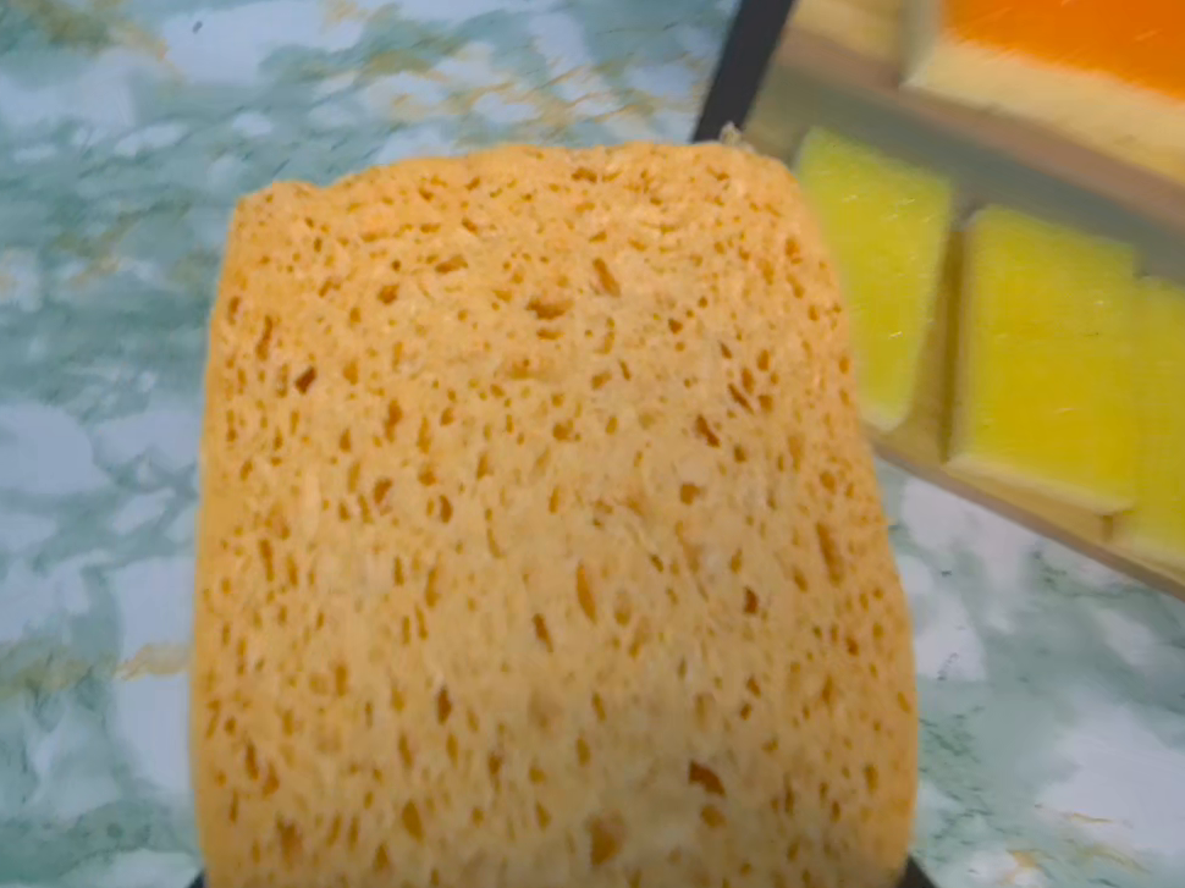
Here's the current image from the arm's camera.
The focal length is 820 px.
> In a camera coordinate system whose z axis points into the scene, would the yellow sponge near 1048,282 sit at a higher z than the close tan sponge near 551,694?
yes
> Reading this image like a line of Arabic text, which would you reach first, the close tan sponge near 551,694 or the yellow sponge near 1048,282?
the yellow sponge
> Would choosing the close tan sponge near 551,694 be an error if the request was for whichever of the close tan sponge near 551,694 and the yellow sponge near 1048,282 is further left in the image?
no
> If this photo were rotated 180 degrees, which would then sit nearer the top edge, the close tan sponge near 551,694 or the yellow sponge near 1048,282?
the close tan sponge
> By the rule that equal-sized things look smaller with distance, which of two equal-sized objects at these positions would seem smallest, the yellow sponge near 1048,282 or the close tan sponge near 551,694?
the yellow sponge
